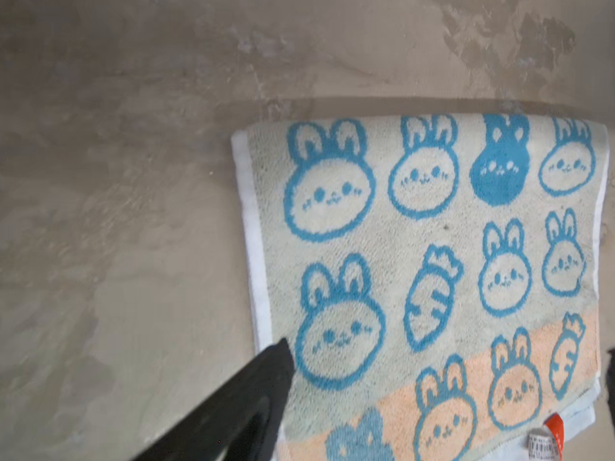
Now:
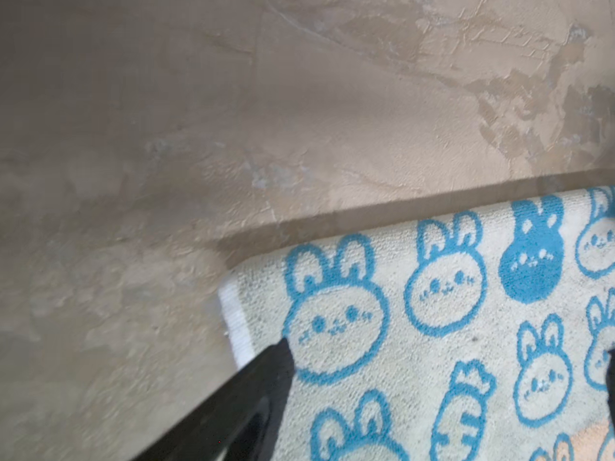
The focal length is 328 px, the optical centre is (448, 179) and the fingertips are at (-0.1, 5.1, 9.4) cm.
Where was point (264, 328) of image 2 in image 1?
[265, 176]
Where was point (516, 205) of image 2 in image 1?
[487, 114]
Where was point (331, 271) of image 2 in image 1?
[329, 140]
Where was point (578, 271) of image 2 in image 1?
[539, 186]
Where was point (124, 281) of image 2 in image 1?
[122, 109]
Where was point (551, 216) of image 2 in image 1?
[518, 129]
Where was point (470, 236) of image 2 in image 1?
[447, 132]
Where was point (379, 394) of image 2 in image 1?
[361, 258]
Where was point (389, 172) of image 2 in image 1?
[361, 59]
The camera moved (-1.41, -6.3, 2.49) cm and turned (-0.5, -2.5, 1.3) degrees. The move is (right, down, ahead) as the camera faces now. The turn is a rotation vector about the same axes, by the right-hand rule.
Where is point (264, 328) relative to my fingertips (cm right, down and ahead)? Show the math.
Same point in image 1: (265, 176)
Lens distortion: small
Without the rotation = (265, 176) rotated by (0.5, 2.5, -1.3) degrees = (283, 177)
Parallax in y = 177 - 328 = -151 px
Pixels from centre = 177 - 179 = -2 px
Depth = (focal length * move down - pixels from centre * move ahead) / parallax = (328 * (-6.3) - (-2) * 2.49) / (-151) = (-2066.4 - (-4.98)) / (-151) = -2061.42 / (-151) = 13.7 cm
Right of the camera: about -7.7 cm
Down from the camera: about 5.8 cm
Offset = (right, down, depth) - fingertips = (-7.7, 5.8, 13.7) - (-0.1, 5.1, 9.4) = (-7.6, 0.7, 4.3) cm
Is that point where the fingertips would close? no
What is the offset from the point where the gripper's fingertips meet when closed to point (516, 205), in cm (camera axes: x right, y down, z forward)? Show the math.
Same point in image 1: (487, 114)
Lens distortion: small
Without the rotation = (487, 114) rotated by (0.5, 2.5, -1.3) degrees = (500, 110)
Parallax in y = 110 - 205 = -95 px
Pixels from centre = 110 - 179 = -69 px
Depth = (focal length * move down - pixels from centre * move ahead) / parallax = (328 * (-6.3) - (-69) * 2.49) / (-95) = (-2066.4 - (-171.81)) / (-95) = -1894.59 / (-95) = 19.9 cm
Right of the camera = (x - centre x) * depth / focal length = (516 - 448) * 19.9 / 328 = 4.1 cm
Down from the camera = (y - centre y) * depth / focal length = (205 - 179) * 19.9 / 328 = 1.6 cm
Offset = (right, down, depth) - fingertips = (4.1, 1.6, 19.9) - (-0.1, 5.1, 9.4) = (4.2, -3.5, 10.5) cm
Is that point where the fingertips would close? no
